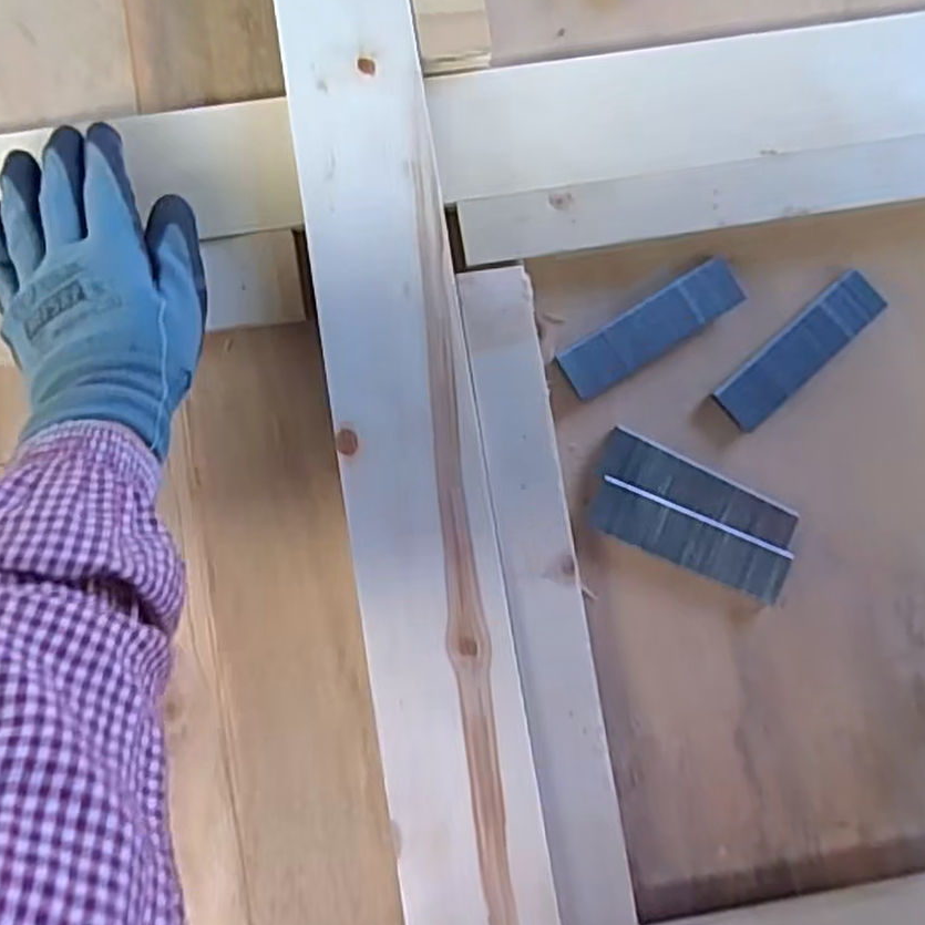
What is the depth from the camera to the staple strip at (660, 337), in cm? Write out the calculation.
Opposite edges: (566, 382), (734, 274)
Physical size across the line of sight ≈ 10.8 cm
Size in the image = √((734 − 566)² + (382 − 274)²) = 200 px
Focal length ≈ 820 px
Depth = focal length × physical size ÷ size in the image = 820 × 10.8 ÷ 200 = 44.3 cm
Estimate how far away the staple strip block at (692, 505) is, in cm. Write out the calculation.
Opposite edges: (594, 468), (793, 562)
Physical size across the line of sight ≈ 11.6 cm
Size in the image = √((793 − 594)² + (562 − 468)²) = 220 px
Depth = focal length × physical size ÷ size in the image = 820 × 11.6 ÷ 220 = 43.2 cm
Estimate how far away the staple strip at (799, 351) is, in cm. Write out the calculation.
Opposite edges: (727, 418), (872, 285)
Physical size across the line of sight ≈ 10.7 cm
Size in the image = √((872 − 727)² + (418 − 285)²) = 197 px
Depth = focal length × physical size ÷ size in the image = 820 × 10.7 ÷ 197 = 44.5 cm
